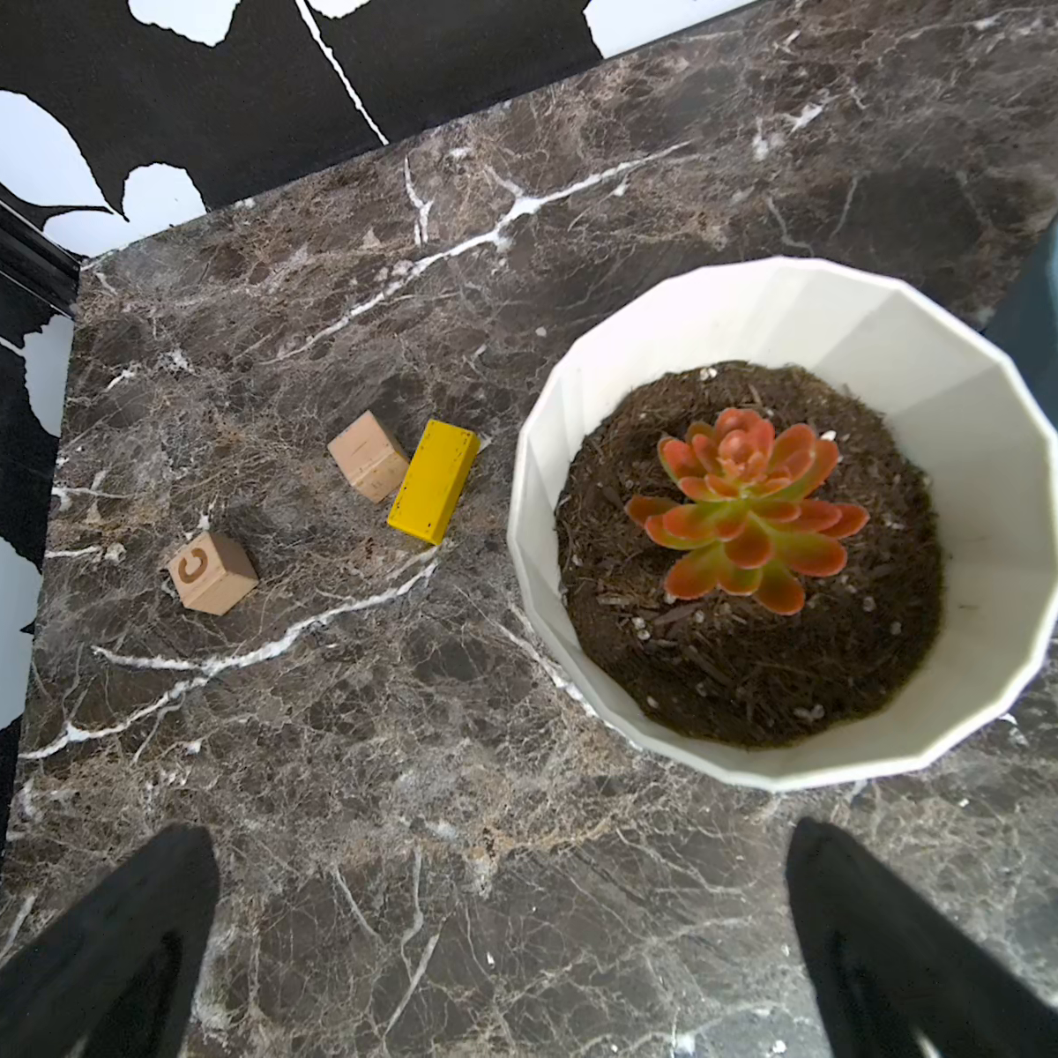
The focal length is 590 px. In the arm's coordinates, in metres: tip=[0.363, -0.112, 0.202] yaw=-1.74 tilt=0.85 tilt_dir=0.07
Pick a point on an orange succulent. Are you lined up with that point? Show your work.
Orange succulent: at (756, 534)
Where the gripper would land if it went straight down: (606, 781)
Gap right in the picture ≈ 0.058 m
Gap up in the picture ≈ 0.069 m
Picture right, in the arm's axes = (cos(yaw), sin(yaw)) = (cos(-1.74), sin(-1.74)) = (-0.168, -0.986)
Picture up, in the arm's axes = (-sin(yaw), cos(yaw)) = (0.986, -0.168)
Move = gap right * picture right + gap up * picture up = 0.058 * (-0.168, -0.986) + 0.069 * (0.986, -0.168) = (0.058, -0.069) m
Target = tip + move = (0.363, -0.112) + (0.058, -0.069) = (0.421, -0.181) m
Length of the move = sqrt(0.058^2 + (-0.069)^2) = 0.090 m
Lined up (within 0.02 m)? 0.090 >= 0.02, so no
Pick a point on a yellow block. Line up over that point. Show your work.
Yellow block: at (433, 487)
Where the gripper would land if it went straight down: (606, 781)
Gap right in the picture ≈ -0.080 m
Gap up in the picture ≈ 0.134 m
Picture right, in the arm's axes = (cos(yaw), sin(yaw)) = (cos(-1.74), sin(-1.74)) = (-0.168, -0.986)
Picture up, in the arm's axes = (-sin(yaw), cos(yaw)) = (0.986, -0.168)
Move = gap right * picture right + gap up * picture up = -0.080 * (-0.168, -0.986) + 0.134 * (0.986, -0.168) = (0.146, 0.056) m
Target = tip + move = (0.363, -0.112) + (0.146, 0.056) = (0.509, -0.056) m
Length of the move = sqrt(0.146^2 + 0.056^2) = 0.156 m
Lined up before the move (within 0.02 m)? 0.156 >= 0.02, so no
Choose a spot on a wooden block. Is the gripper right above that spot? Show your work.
Wooden block: at (215, 575)
Where the gripper would land if it went straight down: (606, 781)
Gap right in the picture ≈ -0.198 m
Gap up in the picture ≈ 0.095 m
Picture right, in the arm's axes = (cos(yaw), sin(yaw)) = (cos(-1.74), sin(-1.74)) = (-0.168, -0.986)
Picture up, in the arm's axes = (-sin(yaw), cos(yaw)) = (0.986, -0.168)
Move = gap right * picture right + gap up * picture up = -0.198 * (-0.168, -0.986) + 0.095 * (0.986, -0.168) = (0.127, 0.179) m
Target = tip + move = (0.363, -0.112) + (0.127, 0.179) = (0.490, 0.067) m
Length of the move = sqrt(0.127^2 + 0.179^2) = 0.219 m
Lined up (within 0.02 m)? 0.219 >= 0.02, so no
